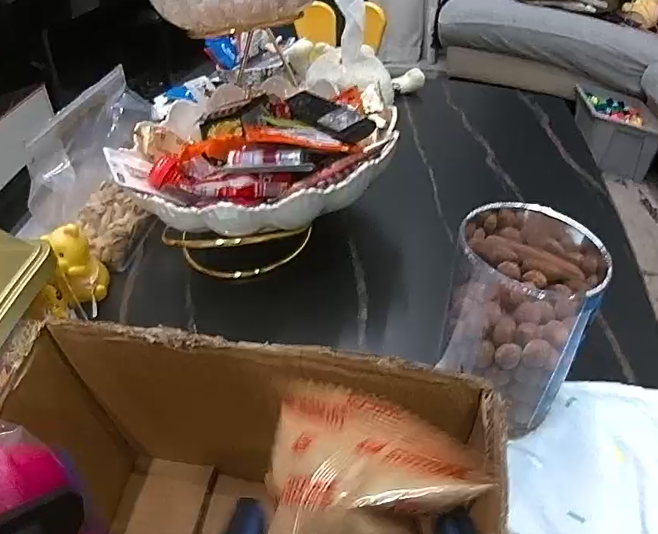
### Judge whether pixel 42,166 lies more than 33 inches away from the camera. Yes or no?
no

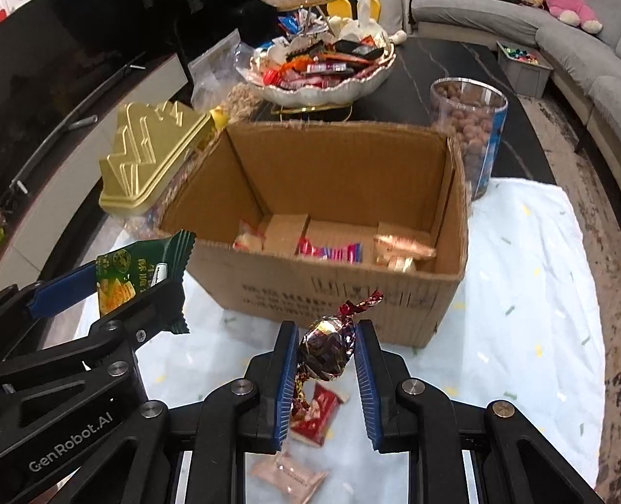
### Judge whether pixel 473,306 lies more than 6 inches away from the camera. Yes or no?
yes

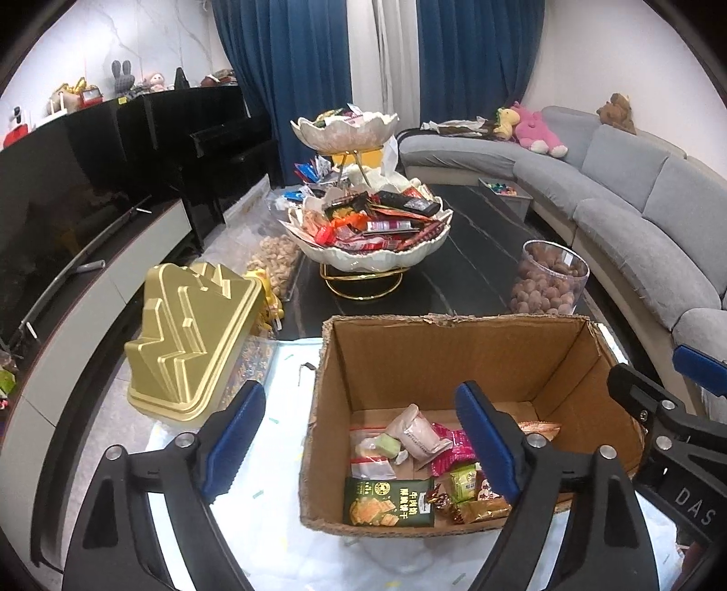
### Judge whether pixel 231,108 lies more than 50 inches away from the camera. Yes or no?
yes

